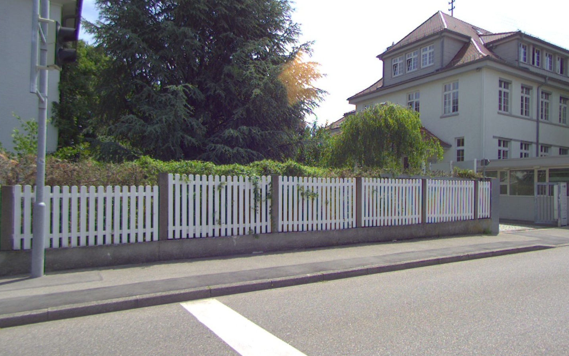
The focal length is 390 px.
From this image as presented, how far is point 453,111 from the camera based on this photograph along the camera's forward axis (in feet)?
78.5

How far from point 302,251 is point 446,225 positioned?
18.6 ft

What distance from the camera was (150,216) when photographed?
23.8ft

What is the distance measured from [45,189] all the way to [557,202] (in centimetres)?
1796

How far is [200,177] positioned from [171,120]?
5.02 metres

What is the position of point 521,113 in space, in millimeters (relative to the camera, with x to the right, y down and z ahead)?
(14991, -3952, 24854)

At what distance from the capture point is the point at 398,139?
12.7 metres

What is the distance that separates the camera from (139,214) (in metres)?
7.19

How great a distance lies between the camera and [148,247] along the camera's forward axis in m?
7.20

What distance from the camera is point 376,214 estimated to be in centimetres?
1028

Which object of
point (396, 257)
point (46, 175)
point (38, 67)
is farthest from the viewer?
point (396, 257)

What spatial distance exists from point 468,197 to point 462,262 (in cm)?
499

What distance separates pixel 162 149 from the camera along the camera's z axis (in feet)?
39.8

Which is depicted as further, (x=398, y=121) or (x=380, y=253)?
(x=398, y=121)

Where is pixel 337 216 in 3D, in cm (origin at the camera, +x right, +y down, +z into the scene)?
(130, 90, 960)

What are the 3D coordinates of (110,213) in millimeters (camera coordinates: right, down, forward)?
(-3320, 650, 7416)

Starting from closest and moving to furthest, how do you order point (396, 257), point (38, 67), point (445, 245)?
point (38, 67), point (396, 257), point (445, 245)

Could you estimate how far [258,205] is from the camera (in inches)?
338

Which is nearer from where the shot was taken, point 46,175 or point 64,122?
point 46,175

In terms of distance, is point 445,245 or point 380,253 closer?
point 380,253

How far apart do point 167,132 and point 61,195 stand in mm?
5266

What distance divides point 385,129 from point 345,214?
4.02 meters

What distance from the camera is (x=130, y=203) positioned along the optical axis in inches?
280
